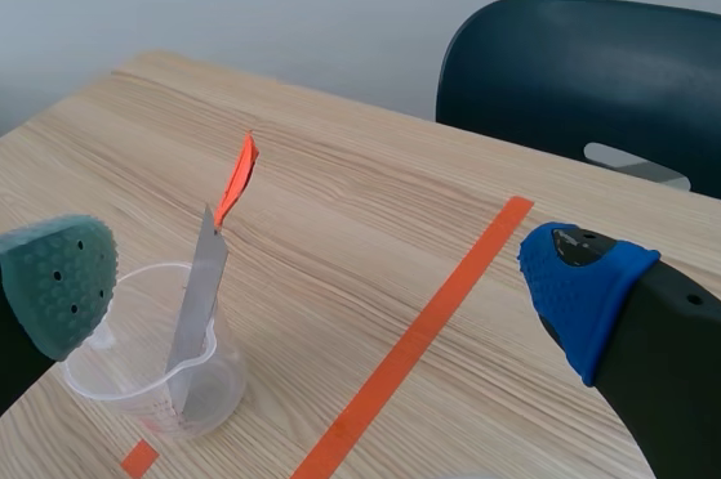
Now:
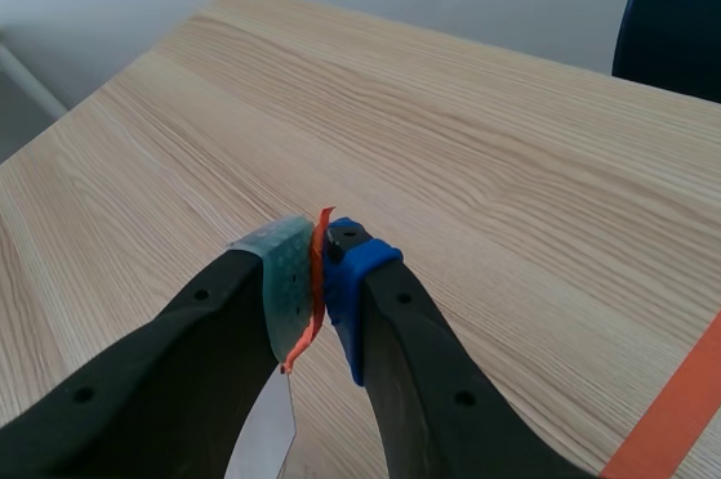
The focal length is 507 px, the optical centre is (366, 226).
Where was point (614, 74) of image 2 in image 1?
[436, 120]
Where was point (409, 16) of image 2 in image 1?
[295, 86]
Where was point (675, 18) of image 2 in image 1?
[466, 87]
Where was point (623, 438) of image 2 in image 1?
[419, 312]
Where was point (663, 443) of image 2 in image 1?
[441, 311]
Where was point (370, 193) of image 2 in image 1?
[264, 193]
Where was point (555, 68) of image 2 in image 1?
[392, 115]
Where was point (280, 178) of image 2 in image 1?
[194, 186]
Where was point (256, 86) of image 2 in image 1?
[171, 125]
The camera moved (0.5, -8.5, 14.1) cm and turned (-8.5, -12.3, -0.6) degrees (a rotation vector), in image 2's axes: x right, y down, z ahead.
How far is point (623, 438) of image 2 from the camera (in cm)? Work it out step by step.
Same point in image 1: (419, 312)
Lens distortion: small
With the camera's turn undone = (419, 312) rotated by (8.5, 12.3, 0.6) degrees = (531, 239)
Disparity in y = 239 - 438 = -199 px
Pixels from centre = 239 - 226 = 13 px
Depth = (focal length × move down - pixels from centre × move ahead) / disparity = (507 × (-8.5) - 13 × 14.1) / (-199) = (-4309.5 - 183.3) / (-199) = -4492.8 / (-199) = 22.6 cm
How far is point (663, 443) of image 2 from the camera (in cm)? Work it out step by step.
Same point in image 1: (441, 311)
Lens distortion: small
With the camera's turn undone = (441, 311) rotated by (8.5, 12.3, 0.6) degrees = (555, 239)
Disparity in y = 239 - 443 = -204 px
Pixels from centre = 239 - 226 = 13 px
Depth = (focal length × move down - pixels from centre × move ahead) / disparity = (507 × (-8.5) - 13 × 14.1) / (-204) = (-4309.5 - 183.3) / (-204) = -4492.8 / (-204) = 22.0 cm
